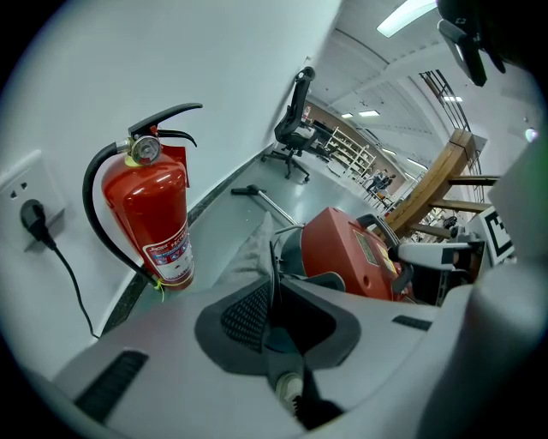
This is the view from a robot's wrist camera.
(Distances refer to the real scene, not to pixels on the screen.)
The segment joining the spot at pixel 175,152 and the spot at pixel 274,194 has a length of 88.9 centimetres.
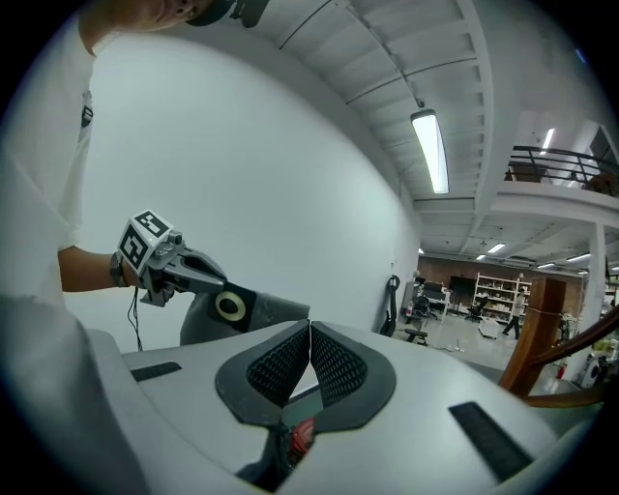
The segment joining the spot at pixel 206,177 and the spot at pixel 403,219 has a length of 227.6 centimetres.
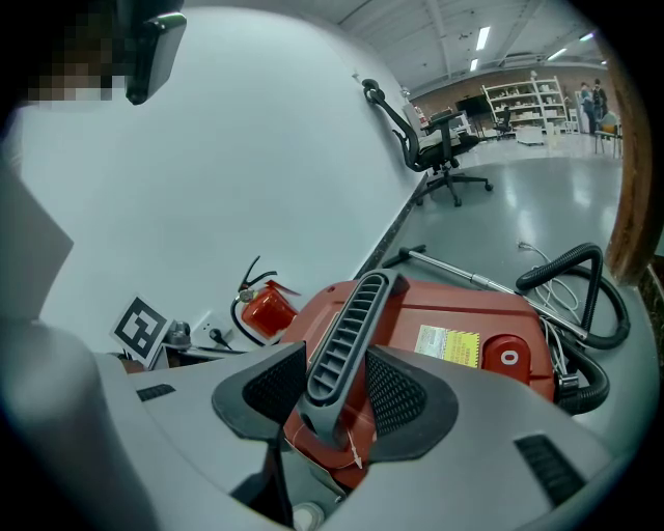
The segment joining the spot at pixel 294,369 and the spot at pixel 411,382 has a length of 6.7 centimetres.
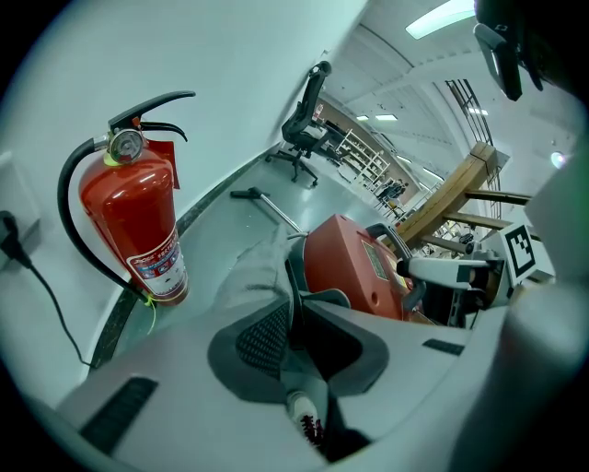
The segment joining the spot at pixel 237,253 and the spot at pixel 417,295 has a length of 56.5 centimetres.
